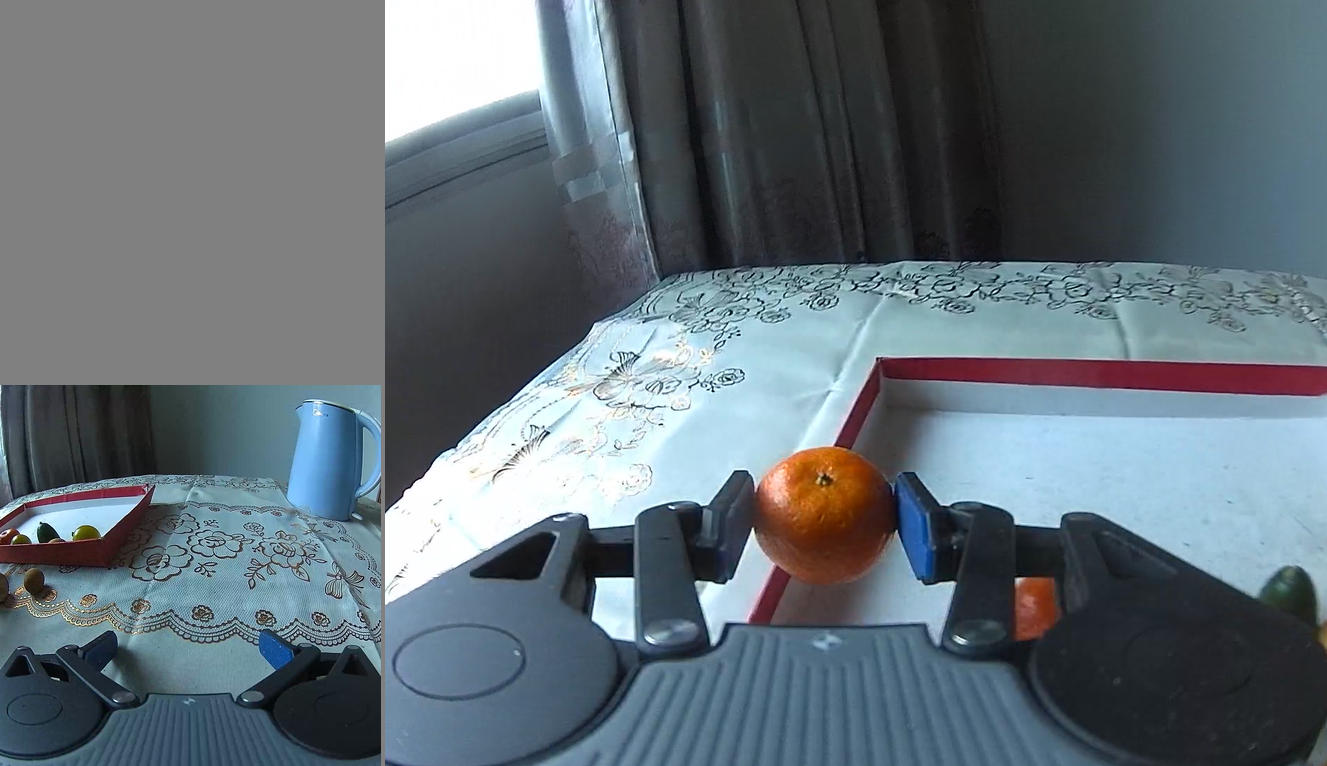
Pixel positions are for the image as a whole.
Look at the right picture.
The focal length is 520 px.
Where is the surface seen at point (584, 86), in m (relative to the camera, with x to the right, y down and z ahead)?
(-0.336, -0.368, 0.514)

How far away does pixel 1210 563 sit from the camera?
0.186m

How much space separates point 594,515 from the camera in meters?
0.263

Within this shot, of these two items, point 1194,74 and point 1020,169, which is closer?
point 1194,74

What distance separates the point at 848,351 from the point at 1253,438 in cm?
28.5

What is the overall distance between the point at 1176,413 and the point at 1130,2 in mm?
965

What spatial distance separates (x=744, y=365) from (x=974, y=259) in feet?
3.076

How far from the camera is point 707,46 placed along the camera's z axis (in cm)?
52.0

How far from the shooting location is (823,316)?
434mm

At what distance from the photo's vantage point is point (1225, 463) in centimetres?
22.9

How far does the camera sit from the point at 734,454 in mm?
300

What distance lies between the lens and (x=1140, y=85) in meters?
0.810

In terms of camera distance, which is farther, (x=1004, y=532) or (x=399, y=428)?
(x=399, y=428)

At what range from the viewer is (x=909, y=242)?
2.965 ft

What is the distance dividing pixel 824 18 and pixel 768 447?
2.210 feet

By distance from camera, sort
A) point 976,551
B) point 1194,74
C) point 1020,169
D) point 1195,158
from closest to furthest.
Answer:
point 976,551 < point 1194,74 < point 1195,158 < point 1020,169

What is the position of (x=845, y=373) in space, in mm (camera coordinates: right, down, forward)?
(-7, -7, 362)
